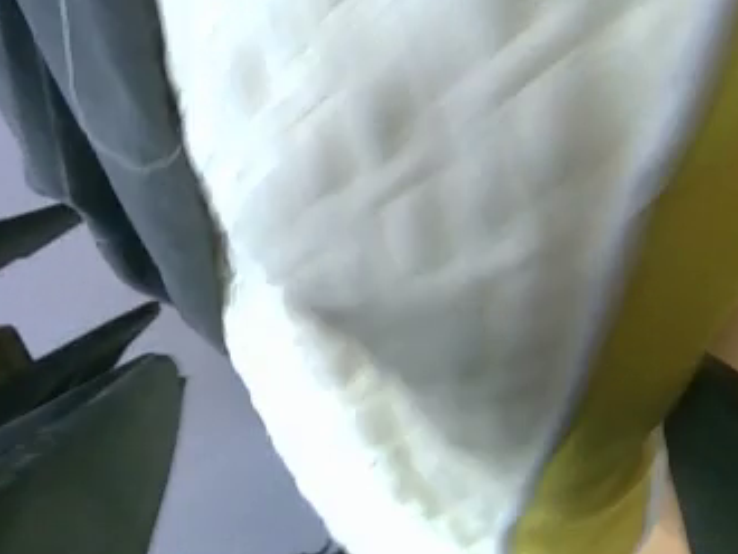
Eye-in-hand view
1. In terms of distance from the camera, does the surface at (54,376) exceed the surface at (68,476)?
yes
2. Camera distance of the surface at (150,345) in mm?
The surface at (150,345) has a depth from the camera of 899 mm.
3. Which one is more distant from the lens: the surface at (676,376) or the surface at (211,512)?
Measured from the camera, the farther of the surface at (676,376) and the surface at (211,512) is the surface at (211,512).
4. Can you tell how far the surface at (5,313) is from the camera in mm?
The depth of the surface at (5,313) is 844 mm.
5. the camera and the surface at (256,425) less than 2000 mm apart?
yes
